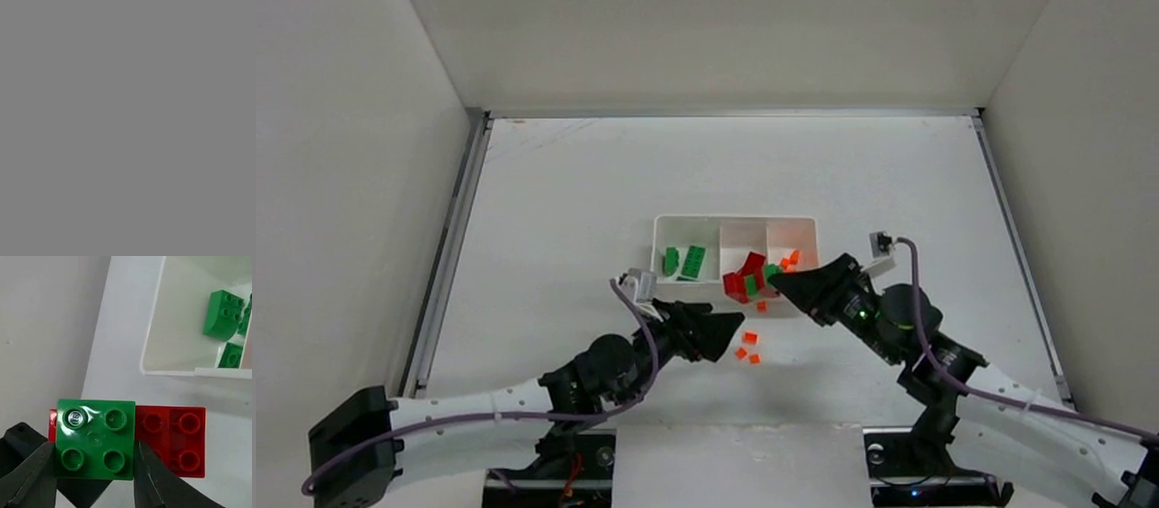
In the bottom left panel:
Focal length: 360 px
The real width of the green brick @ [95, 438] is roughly 3cm.
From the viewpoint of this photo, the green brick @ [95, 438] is 14cm away.
